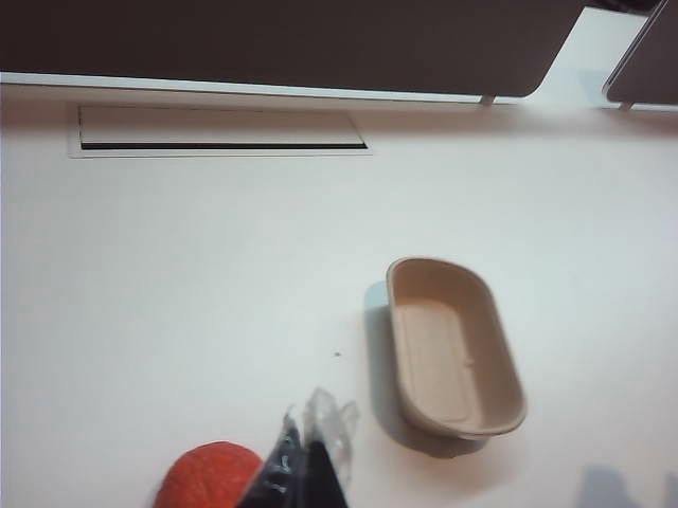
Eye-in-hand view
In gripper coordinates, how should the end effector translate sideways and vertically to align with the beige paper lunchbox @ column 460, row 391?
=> 0.111m to the right / 0.249m down.
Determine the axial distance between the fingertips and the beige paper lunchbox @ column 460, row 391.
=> 0.268m.
